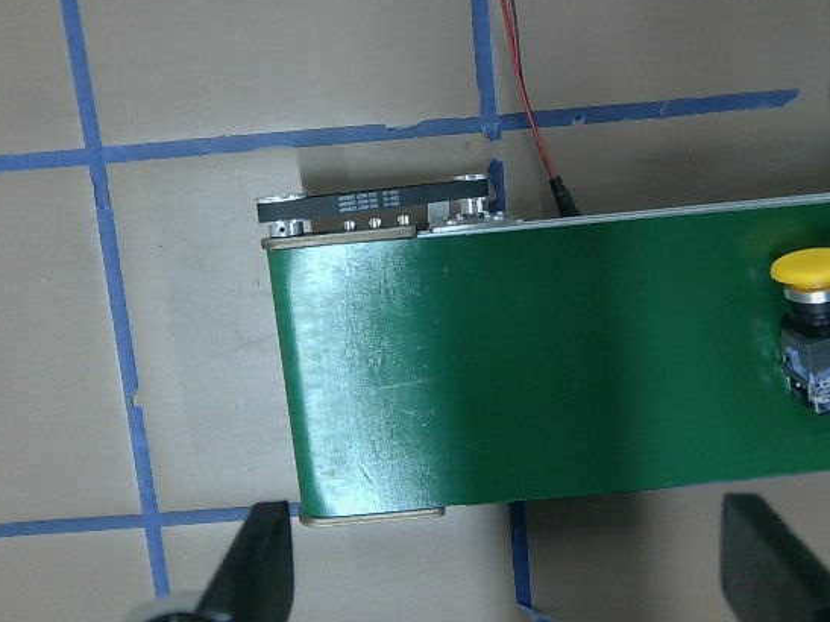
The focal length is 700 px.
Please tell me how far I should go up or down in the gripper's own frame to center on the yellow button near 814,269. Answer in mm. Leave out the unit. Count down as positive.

-32

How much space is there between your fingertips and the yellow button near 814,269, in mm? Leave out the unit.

260

